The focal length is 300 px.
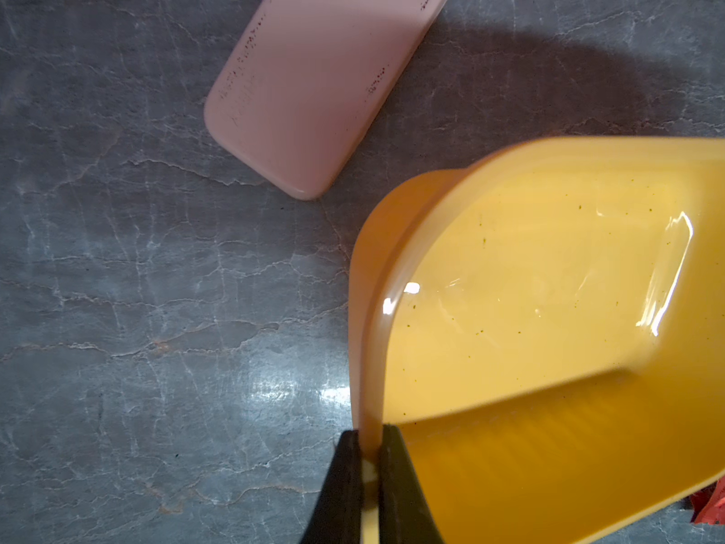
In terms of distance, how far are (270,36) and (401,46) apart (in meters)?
0.063

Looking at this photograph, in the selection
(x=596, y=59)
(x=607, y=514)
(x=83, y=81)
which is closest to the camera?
(x=607, y=514)

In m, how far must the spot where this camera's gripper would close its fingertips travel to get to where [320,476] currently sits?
0.134

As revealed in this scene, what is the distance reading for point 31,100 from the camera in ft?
0.535

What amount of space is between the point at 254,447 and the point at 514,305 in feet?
0.584

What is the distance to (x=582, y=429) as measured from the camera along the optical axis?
180 mm

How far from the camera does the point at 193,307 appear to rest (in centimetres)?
18.2

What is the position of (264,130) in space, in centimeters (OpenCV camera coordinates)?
(-4.7, -6.4, 14.8)

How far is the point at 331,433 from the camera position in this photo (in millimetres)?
199

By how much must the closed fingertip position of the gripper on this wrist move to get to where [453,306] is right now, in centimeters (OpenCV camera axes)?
(4.4, -3.3, 6.0)

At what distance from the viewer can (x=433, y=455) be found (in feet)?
0.540

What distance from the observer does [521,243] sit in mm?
156

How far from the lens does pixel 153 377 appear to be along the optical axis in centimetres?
18.5

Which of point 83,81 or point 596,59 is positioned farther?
point 596,59

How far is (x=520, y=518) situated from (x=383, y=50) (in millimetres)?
220

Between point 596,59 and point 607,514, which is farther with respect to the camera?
point 596,59

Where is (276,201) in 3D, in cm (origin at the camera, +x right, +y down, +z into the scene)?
(-5.0, -3.9, 18.0)

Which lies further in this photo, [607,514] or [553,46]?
[553,46]

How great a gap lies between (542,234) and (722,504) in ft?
0.857

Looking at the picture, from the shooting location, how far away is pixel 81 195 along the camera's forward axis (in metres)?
0.170

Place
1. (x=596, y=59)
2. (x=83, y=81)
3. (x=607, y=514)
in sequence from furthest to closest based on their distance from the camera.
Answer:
(x=596, y=59), (x=83, y=81), (x=607, y=514)

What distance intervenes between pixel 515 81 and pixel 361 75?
10.2cm

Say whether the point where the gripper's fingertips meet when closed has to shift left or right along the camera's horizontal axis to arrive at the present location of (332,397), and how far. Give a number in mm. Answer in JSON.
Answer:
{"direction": "left", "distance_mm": 22}

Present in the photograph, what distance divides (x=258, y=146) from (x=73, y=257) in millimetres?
123

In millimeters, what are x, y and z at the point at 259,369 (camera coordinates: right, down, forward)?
(-63, 56, 190)

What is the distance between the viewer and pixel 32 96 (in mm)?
163

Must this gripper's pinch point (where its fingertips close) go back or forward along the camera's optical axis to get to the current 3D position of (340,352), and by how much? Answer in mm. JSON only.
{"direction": "forward", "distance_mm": 97}
